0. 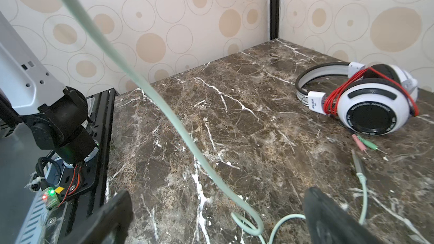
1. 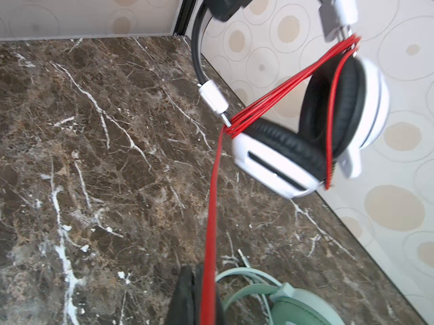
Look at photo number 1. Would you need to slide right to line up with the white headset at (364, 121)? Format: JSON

{"value": true}

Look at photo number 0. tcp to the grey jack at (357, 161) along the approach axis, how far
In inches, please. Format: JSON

{"value_in": 5.8}

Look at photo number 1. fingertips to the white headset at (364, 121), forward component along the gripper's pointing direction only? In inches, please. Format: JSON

{"value_in": 5.1}

